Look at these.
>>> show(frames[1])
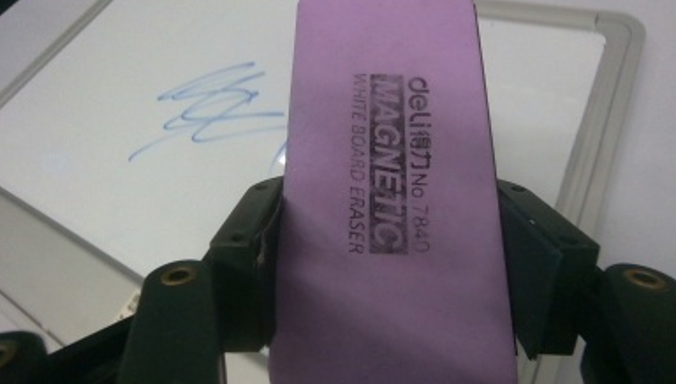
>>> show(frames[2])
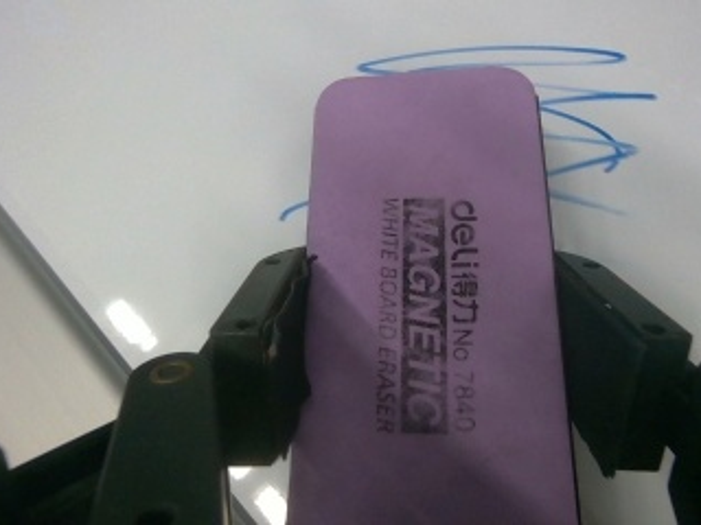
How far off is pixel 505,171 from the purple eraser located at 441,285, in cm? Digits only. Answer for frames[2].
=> 2.4
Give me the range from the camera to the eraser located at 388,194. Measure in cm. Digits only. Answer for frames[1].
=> 8.5
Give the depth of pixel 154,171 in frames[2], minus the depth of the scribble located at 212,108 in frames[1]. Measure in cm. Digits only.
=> -11.5
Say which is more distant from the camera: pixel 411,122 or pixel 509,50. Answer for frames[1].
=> pixel 509,50
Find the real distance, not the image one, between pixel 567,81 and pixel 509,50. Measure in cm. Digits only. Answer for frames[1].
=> 3.9
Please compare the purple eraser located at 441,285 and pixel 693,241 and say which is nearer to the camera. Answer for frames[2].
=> purple eraser located at 441,285
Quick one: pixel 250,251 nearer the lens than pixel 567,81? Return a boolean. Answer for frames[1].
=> True
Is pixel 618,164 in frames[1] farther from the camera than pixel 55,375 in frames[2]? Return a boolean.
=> True
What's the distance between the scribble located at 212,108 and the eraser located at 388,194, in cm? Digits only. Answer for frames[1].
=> 21.1
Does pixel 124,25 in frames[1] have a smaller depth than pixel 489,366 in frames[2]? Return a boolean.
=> False
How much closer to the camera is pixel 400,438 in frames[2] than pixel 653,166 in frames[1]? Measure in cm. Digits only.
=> 10.1
